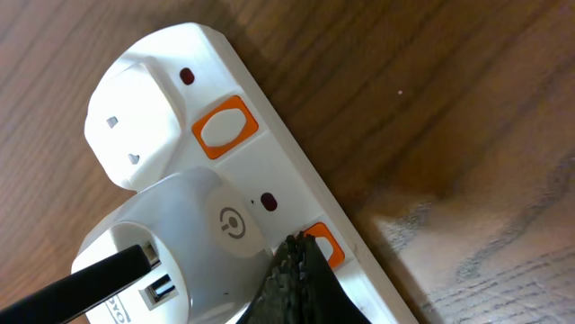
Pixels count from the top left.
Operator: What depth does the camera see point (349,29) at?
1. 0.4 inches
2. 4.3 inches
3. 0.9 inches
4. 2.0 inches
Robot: 2
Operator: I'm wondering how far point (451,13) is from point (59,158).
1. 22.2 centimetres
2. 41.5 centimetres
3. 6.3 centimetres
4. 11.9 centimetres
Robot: 1
